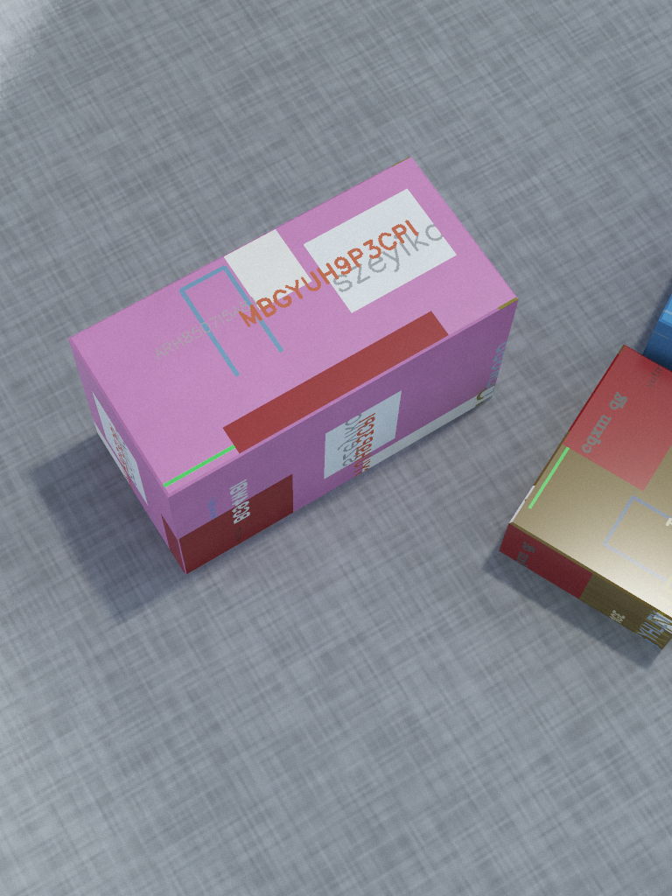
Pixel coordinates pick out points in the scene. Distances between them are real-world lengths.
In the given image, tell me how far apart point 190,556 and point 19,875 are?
0.397ft

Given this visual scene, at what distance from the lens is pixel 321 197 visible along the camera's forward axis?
62.3cm

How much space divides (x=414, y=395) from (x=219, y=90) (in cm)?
18.2

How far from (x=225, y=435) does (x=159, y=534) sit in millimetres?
85

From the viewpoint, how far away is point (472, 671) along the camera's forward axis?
21.65 inches

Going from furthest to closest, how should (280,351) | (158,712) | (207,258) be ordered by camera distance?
(207,258)
(158,712)
(280,351)

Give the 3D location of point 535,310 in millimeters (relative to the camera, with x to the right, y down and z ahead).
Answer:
(78, -54, 605)

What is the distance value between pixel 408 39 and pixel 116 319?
0.218 meters

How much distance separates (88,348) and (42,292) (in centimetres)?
10.7

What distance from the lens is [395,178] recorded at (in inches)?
20.99

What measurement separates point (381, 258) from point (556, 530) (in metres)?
0.112

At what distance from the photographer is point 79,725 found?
0.540 m

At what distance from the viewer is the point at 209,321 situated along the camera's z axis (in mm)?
511

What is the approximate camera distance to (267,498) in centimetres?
54.1

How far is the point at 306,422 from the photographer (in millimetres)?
501

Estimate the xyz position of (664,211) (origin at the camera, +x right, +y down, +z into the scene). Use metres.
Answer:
(0.132, -0.095, 0.624)

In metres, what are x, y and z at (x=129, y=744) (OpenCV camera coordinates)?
(-0.071, 0.102, 0.538)

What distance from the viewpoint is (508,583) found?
1.846 feet

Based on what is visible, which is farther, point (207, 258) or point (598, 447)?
point (207, 258)

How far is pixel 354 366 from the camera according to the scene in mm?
506

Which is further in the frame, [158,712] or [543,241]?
[543,241]

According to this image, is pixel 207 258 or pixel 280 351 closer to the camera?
pixel 280 351

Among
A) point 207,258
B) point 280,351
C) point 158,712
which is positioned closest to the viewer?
point 280,351
